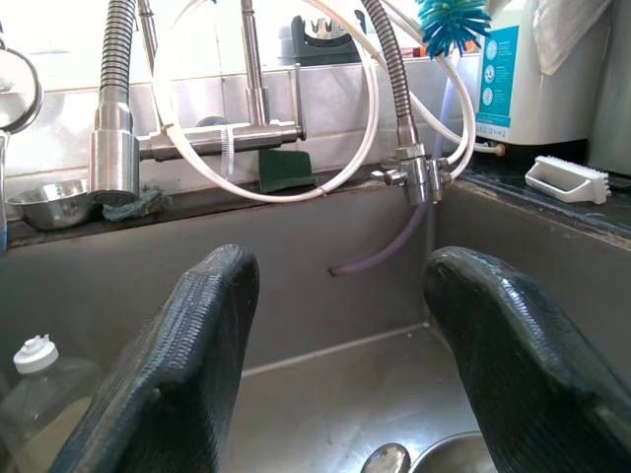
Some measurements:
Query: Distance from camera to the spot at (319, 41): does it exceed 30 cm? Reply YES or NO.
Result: YES
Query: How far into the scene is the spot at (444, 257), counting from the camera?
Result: around 9.4 cm
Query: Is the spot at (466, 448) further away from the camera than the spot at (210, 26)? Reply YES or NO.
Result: NO
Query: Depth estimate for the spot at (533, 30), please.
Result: around 37.3 cm
